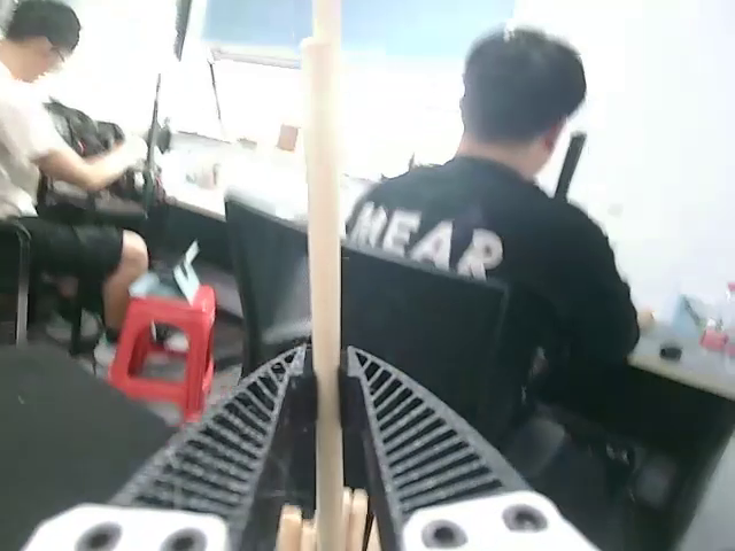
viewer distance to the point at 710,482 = 147.8 cm
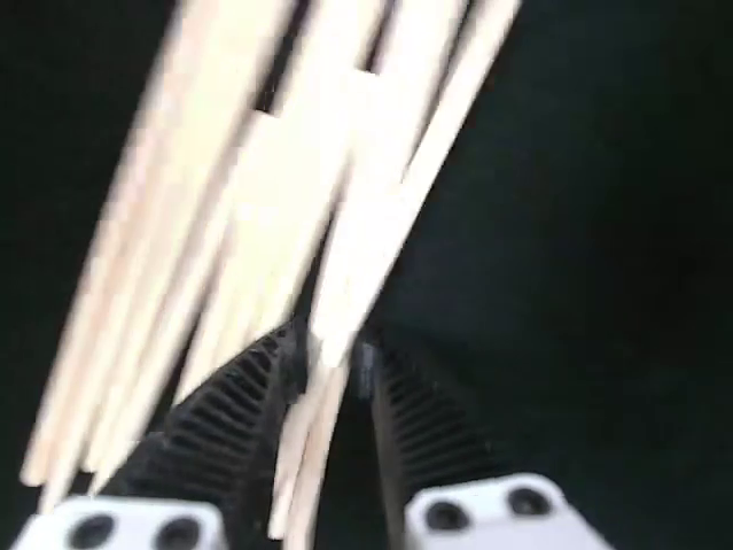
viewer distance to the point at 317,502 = 13.7 cm
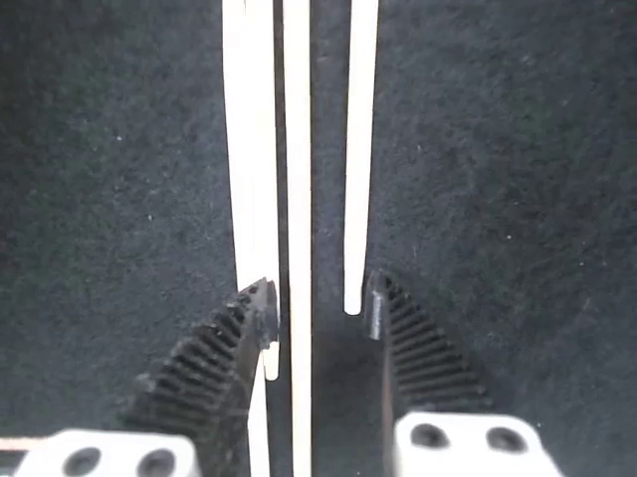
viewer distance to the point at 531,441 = 7.4 cm
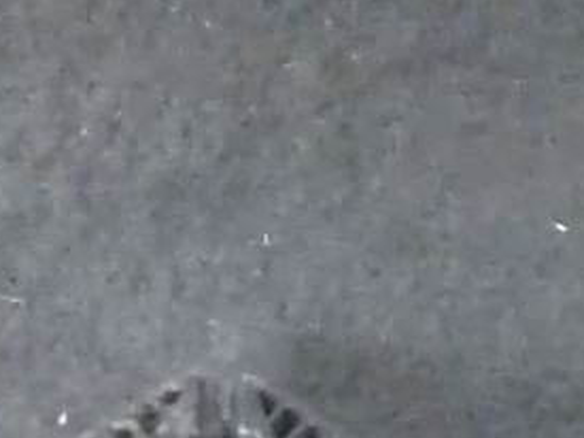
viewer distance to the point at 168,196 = 14.5 cm
